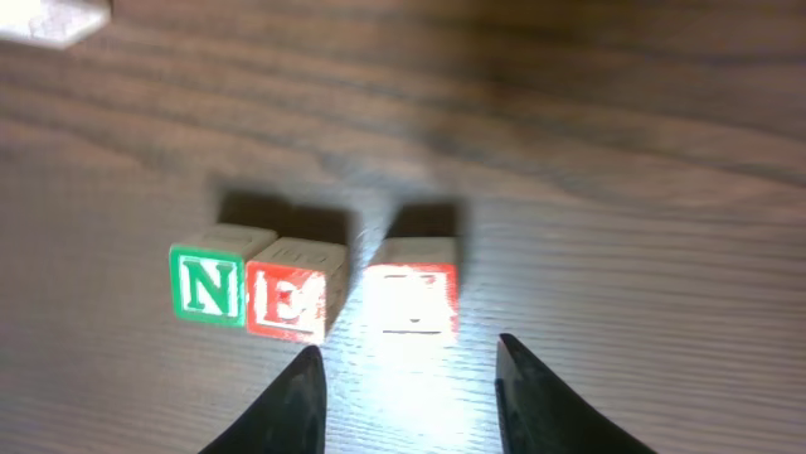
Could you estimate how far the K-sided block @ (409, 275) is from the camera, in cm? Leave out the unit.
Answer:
13.9
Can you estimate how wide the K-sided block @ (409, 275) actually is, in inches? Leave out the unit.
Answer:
1.2
